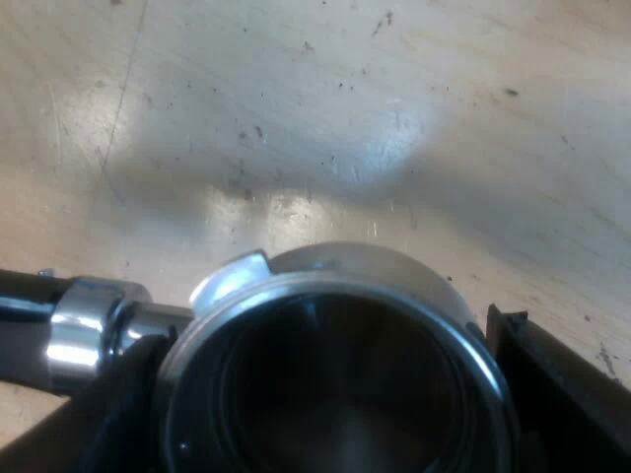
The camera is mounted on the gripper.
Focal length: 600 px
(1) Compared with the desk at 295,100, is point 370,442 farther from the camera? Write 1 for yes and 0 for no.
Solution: 0
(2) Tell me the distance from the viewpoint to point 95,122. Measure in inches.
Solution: 10.1 inches.
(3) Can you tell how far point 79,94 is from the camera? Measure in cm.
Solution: 25.6 centimetres.
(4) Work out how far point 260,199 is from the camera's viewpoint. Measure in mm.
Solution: 248 millimetres.
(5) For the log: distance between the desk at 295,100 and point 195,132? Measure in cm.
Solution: 4.4 centimetres.
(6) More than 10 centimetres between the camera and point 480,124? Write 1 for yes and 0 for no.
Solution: 1
